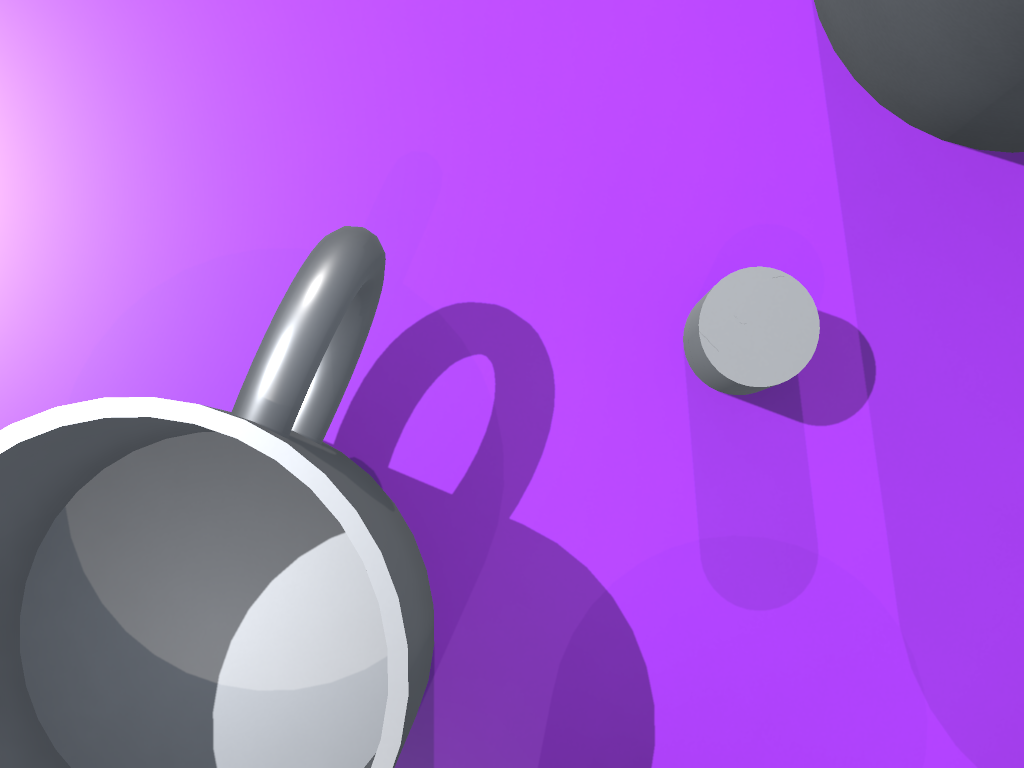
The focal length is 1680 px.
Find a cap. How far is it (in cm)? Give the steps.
Pixel: (751, 331)
Endpoints: (710, 291), (794, 375)
Size in pixels = sqrt((794 - 710)**2 + (375 - 291)**2) = 119 px
Physical size ~ 2.1 cm
Depth = focal length * physical size / size in pixels = 1680 * 2.1 / 119 = 29.6 cm
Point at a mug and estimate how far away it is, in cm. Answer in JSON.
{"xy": [214, 565], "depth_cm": 32.1}
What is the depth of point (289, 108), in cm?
33.0
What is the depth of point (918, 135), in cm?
32.9
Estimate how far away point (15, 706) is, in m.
0.310
